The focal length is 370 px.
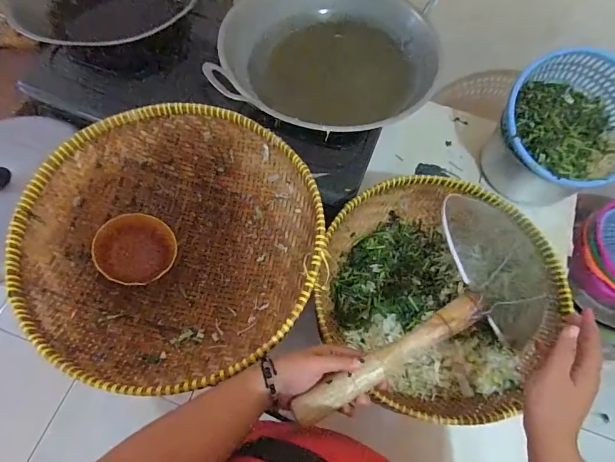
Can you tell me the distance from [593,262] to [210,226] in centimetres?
103.2

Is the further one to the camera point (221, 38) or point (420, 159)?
point (420, 159)

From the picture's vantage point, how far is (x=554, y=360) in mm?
380

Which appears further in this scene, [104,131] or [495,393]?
[104,131]

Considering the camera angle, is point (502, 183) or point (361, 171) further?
point (502, 183)

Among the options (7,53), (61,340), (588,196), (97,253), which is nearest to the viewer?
(61,340)

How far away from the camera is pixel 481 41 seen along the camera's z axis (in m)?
0.98

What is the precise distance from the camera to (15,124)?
746mm

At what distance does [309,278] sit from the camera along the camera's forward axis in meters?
0.51

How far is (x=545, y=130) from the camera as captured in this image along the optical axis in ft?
2.35

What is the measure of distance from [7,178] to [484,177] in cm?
97.6

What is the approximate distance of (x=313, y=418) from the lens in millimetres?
391

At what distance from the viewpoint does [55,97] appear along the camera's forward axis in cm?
80.4

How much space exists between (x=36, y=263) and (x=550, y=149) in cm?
90.5

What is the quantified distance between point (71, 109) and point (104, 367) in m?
0.63

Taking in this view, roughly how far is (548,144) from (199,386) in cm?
73.6

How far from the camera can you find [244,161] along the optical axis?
0.66 metres

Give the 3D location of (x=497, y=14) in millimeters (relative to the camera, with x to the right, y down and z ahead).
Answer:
(473, -540, 937)

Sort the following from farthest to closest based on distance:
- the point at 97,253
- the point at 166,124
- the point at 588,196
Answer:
the point at 588,196
the point at 166,124
the point at 97,253

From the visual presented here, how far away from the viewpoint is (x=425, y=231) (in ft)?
2.15

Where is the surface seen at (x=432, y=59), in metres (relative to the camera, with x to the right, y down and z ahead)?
(0.210, -0.290, 0.629)

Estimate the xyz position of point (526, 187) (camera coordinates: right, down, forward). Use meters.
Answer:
(0.492, -0.097, 0.842)

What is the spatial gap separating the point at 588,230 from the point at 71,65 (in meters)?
1.40
